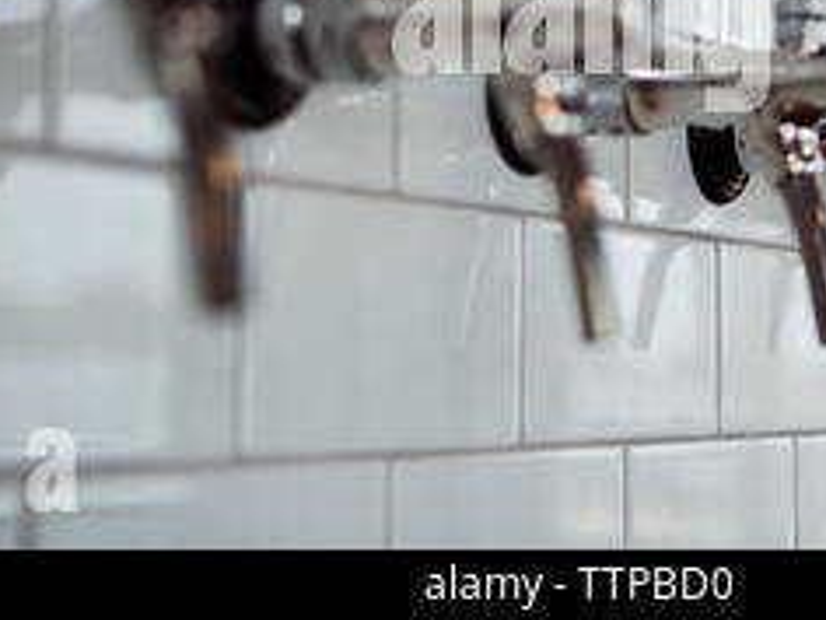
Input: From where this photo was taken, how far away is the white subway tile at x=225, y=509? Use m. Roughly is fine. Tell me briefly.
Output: Roughly 0.85 metres from the viewpoint.
